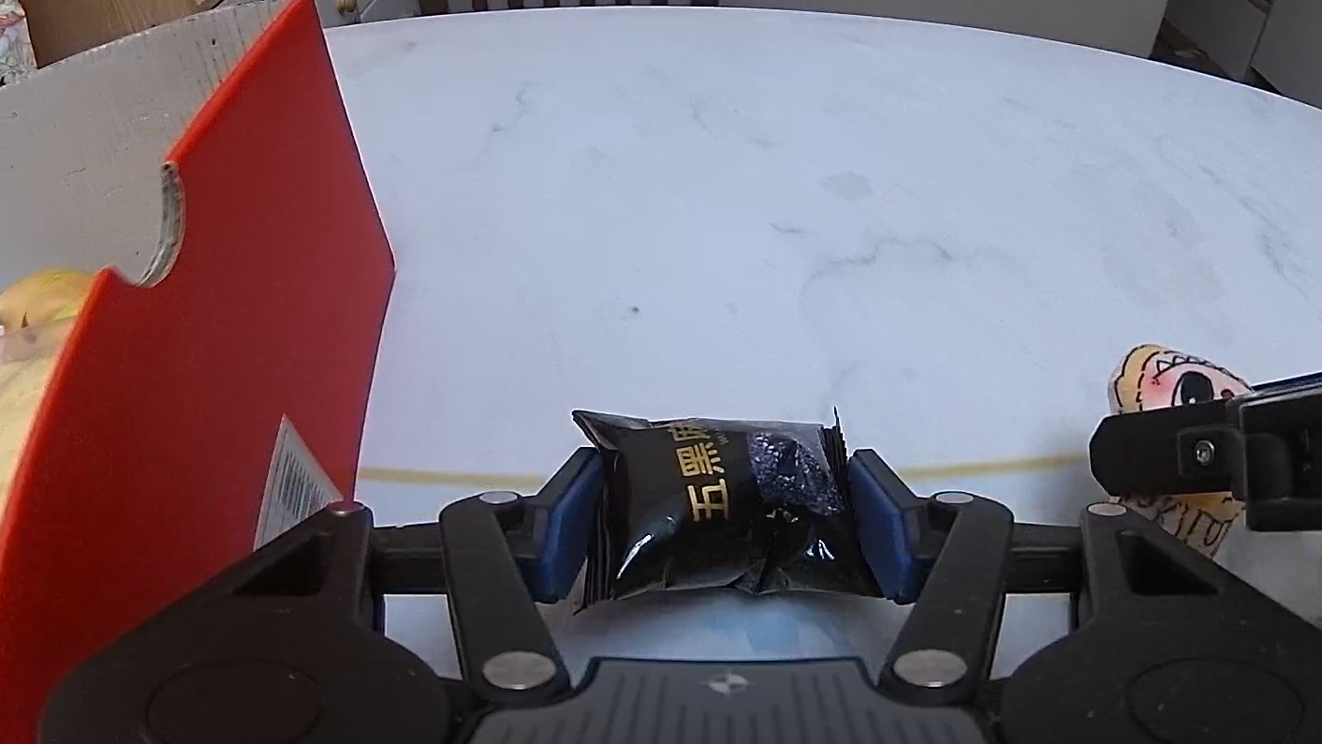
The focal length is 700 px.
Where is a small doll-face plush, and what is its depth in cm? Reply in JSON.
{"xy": [1152, 379], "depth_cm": 14.4}
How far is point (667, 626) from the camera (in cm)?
15.5
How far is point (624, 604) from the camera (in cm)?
15.8
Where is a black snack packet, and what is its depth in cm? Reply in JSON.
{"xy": [704, 501], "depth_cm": 13.1}
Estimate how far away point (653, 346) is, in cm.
21.7
